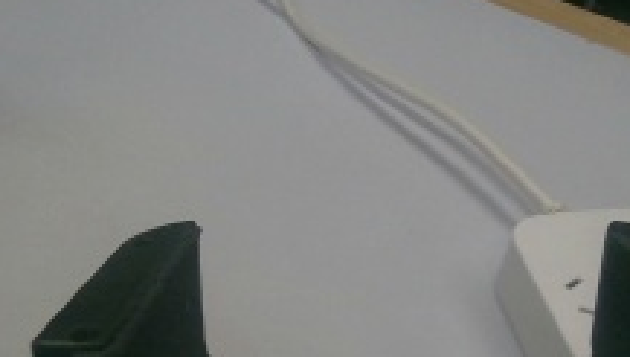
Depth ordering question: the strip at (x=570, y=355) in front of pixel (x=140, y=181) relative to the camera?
yes
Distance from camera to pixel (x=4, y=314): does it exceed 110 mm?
yes
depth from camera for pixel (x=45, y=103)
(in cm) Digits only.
37.8
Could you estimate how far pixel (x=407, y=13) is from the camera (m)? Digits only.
0.496
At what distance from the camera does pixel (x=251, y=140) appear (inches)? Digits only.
13.8
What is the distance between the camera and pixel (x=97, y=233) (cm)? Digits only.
28.7
